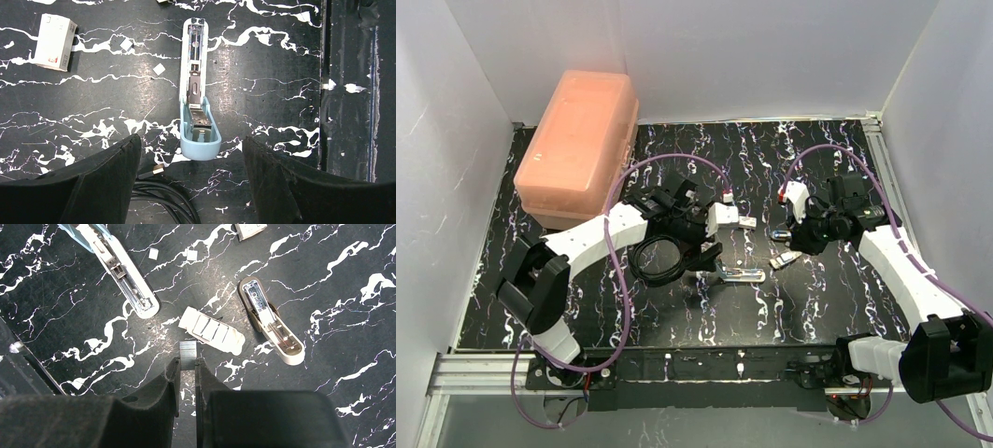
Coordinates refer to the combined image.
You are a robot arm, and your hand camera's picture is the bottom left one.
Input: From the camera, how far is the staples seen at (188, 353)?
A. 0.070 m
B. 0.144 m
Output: B. 0.144 m
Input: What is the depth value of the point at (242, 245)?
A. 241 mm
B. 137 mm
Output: A. 241 mm
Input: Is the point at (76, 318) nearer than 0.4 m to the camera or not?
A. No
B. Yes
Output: B. Yes
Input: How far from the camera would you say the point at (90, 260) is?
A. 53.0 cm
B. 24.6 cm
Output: B. 24.6 cm
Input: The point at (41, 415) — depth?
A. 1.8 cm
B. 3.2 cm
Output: B. 3.2 cm
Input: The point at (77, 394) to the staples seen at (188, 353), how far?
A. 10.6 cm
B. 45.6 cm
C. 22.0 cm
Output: C. 22.0 cm
